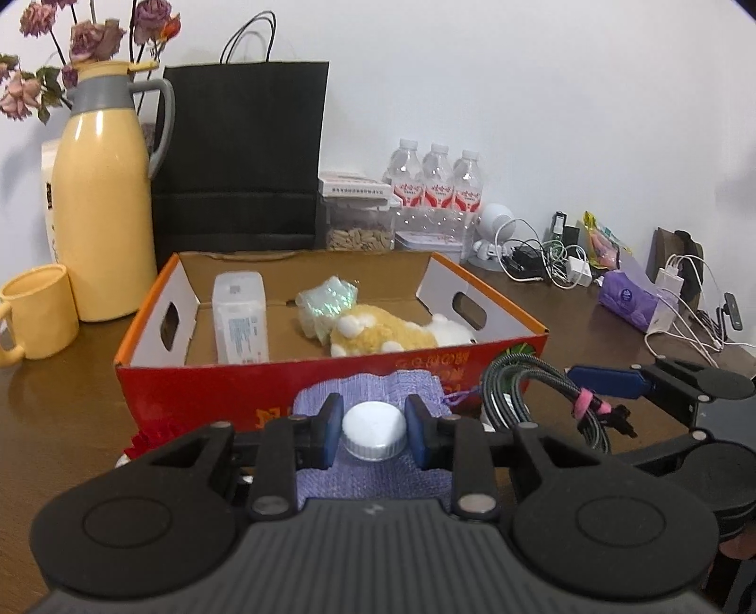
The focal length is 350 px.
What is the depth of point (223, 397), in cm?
20.3
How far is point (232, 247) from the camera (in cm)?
49.3
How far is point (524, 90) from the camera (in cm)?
59.7
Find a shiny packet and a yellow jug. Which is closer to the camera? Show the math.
Shiny packet: pixel (326, 302), depth ~ 33.7 cm
Yellow jug: pixel (102, 203), depth ~ 28.9 cm
Comparison: 28.9 < 33.7
Answer: yellow jug
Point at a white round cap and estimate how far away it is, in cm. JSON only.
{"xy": [374, 432], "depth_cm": 13.2}
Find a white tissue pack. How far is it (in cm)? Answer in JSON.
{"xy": [239, 317], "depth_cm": 24.5}
